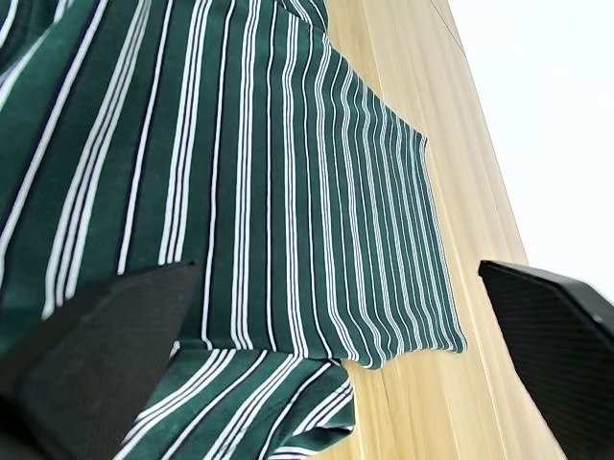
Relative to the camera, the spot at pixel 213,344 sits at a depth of 14.8 centimeters.
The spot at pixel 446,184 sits 46.8 centimeters from the camera.
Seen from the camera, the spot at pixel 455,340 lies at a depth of 33.8 centimeters.
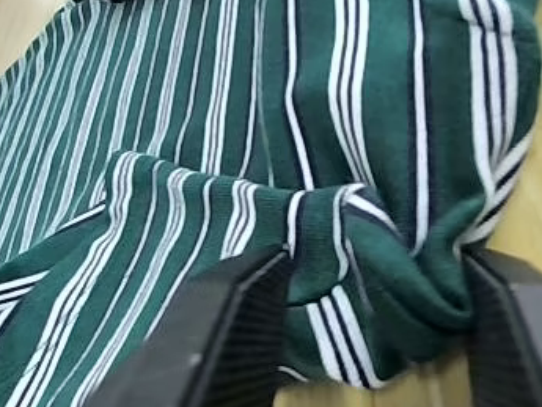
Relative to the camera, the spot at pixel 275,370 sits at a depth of 9.0 centimeters.
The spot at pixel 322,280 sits 10.5 centimeters from the camera.
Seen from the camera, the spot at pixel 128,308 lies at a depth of 16.4 centimeters.
